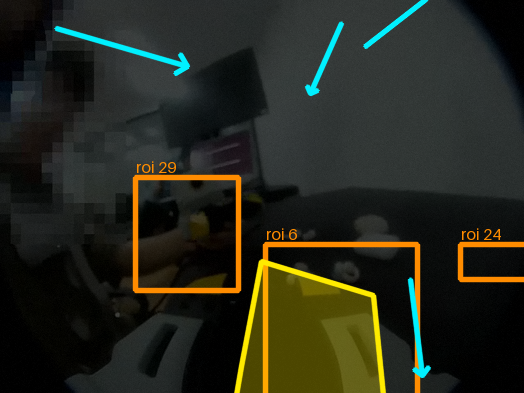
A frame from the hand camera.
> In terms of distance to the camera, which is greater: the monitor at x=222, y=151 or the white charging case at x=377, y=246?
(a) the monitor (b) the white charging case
(a)
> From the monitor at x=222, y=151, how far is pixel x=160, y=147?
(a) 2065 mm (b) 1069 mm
(a)
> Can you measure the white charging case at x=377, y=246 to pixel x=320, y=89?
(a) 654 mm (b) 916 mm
(b)
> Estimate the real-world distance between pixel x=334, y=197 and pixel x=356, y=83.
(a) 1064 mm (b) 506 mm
(b)
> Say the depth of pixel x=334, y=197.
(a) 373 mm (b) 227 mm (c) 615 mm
(c)
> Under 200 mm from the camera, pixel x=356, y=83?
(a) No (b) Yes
(a)
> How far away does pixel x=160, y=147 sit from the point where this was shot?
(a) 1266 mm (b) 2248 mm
(b)
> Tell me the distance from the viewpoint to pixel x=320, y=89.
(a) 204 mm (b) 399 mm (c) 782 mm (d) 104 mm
(c)
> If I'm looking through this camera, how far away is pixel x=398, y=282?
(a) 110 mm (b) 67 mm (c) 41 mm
(a)
